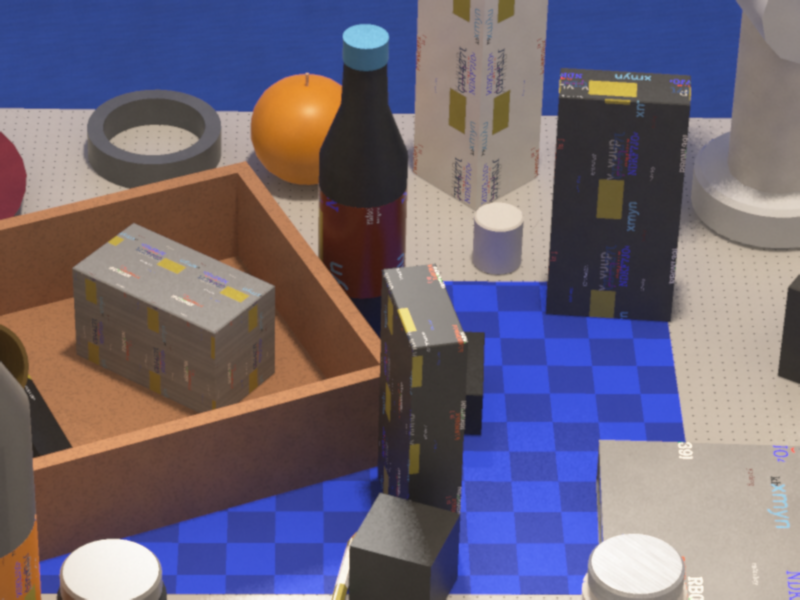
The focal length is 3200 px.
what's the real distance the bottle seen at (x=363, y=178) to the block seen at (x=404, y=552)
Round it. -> 29 centimeters
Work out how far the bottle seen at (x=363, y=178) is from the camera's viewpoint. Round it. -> It's roughly 212 centimeters from the lens.
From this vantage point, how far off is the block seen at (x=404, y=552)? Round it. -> Close to 195 centimeters.
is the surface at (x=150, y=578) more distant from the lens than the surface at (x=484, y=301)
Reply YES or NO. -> NO
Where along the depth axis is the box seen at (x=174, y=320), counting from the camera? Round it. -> The depth is 210 centimeters.
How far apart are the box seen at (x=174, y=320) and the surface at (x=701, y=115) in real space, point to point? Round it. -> It's about 62 centimeters.
